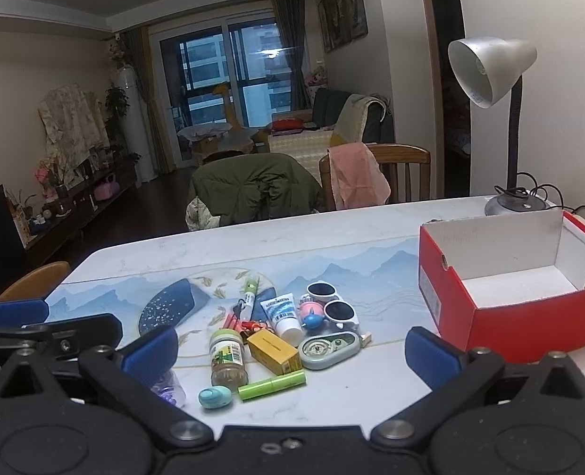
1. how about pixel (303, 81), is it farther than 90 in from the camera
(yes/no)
yes
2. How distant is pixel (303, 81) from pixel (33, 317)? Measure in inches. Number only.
203.9
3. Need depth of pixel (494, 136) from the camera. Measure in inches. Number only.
42.8
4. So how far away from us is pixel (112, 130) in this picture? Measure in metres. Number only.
4.212
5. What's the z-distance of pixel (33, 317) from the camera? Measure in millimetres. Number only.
185
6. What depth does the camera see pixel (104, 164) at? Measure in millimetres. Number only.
3994
